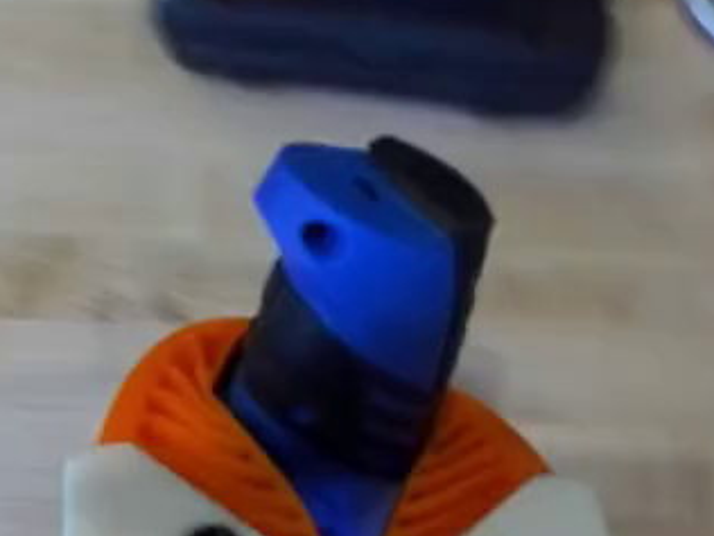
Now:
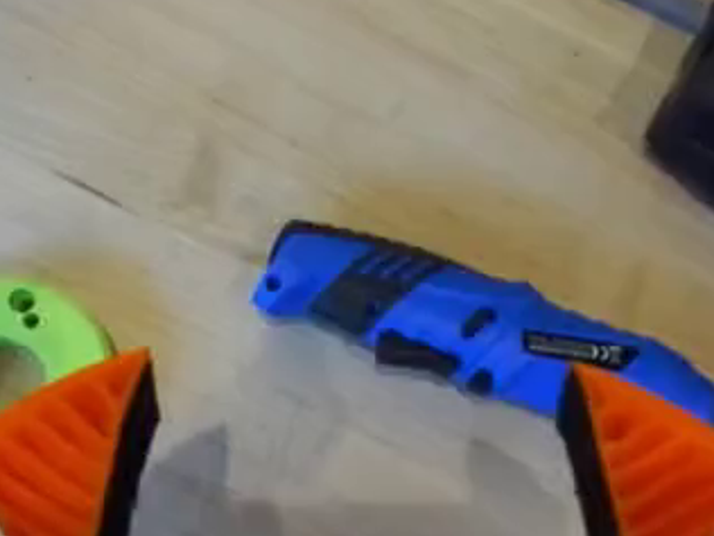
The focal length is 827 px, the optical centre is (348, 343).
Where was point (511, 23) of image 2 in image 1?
[30, 12]
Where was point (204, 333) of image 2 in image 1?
out of view
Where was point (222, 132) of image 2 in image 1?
out of view
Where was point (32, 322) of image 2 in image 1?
out of view
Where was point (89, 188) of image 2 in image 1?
out of view
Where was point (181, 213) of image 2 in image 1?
out of view
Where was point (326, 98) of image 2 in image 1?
out of view
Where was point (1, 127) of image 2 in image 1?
out of view
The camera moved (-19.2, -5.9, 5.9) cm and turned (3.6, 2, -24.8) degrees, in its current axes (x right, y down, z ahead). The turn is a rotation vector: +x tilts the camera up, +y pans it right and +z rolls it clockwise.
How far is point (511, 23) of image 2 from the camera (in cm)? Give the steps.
Match in image 1: (30, 12)
Lens distortion: small
Without the rotation = (30, 12) rotated by (-3.6, -2, 24.8) degrees = (162, -40)
Shift in x = 162 - 511 = -349 px
Pixels from centre = 162 - 348 = -186 px
Depth = (focal length · move right - pixels from centre · move ahead) / shift = (827 · (-19.2) - (-186) · 5.9) / (-349) = (-15878.4 - (-1097.4)) / (-349) = -14781 / (-349) = 42.4 cm
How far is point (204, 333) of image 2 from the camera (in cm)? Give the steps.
Match in image 1: out of view, so can't triangulate
Estimated depth ≈ 35.7 cm
